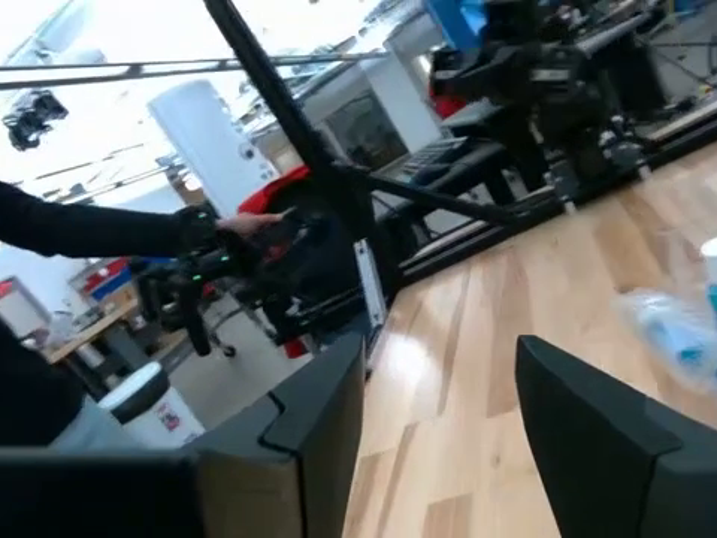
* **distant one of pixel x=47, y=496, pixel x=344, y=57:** pixel x=344, y=57
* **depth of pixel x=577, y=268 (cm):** 53
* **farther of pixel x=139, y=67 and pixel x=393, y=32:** pixel x=393, y=32
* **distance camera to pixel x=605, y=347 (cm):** 39
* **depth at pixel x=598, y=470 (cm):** 7
